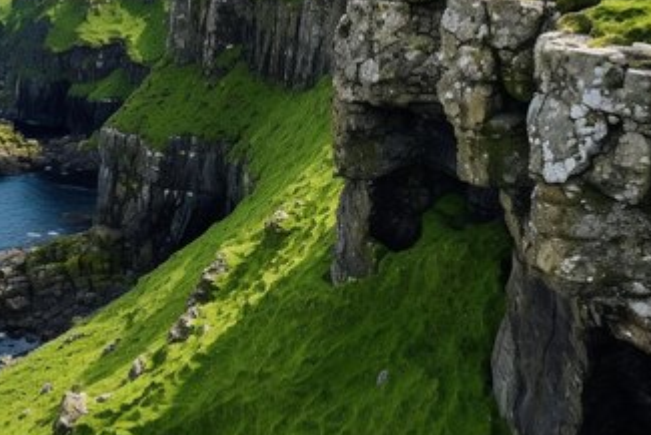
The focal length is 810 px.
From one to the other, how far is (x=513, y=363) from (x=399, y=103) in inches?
411

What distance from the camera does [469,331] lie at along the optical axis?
31063mm

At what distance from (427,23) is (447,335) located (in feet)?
38.6

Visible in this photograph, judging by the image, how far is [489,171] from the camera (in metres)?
25.4

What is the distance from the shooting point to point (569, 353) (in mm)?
23915

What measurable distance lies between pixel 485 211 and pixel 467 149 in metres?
8.50

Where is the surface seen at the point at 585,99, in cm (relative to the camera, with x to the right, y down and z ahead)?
(629, -290, 2046)

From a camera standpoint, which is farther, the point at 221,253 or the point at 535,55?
the point at 221,253

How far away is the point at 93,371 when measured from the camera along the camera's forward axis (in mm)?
43732

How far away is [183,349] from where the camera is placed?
38.4m

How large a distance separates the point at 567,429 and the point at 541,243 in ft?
20.0

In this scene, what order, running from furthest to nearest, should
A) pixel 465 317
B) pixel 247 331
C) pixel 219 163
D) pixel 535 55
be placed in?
pixel 219 163 → pixel 247 331 → pixel 465 317 → pixel 535 55

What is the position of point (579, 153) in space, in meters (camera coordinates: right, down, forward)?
(6.21, -1.60, 20.70)

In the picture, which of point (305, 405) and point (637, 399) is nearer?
point (637, 399)

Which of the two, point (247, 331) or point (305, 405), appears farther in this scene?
point (247, 331)

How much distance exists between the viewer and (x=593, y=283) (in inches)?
829

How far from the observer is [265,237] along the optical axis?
4623 cm

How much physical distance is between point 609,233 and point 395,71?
39.5 ft

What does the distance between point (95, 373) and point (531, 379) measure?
25718mm

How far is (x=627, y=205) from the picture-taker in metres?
20.6

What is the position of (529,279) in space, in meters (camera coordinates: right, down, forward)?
(6.34, 1.93, 26.25)

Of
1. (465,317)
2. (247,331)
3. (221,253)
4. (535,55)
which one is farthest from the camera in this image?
(221,253)

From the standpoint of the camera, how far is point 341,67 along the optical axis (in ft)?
106
